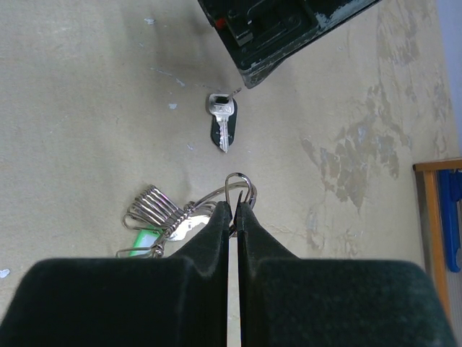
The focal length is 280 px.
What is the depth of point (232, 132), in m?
0.262
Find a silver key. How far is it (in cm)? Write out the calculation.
Position in the image: (220, 104)
Edges: (221, 94), (221, 148)
Apparent span = 148 - 94 = 54 px
Actual span ~ 5.0 cm
Distance = focal length * actual span / apparent span = 280 * 5.0 / 54 = 25.9 cm
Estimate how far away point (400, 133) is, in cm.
38.9
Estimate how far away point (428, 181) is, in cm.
37.9
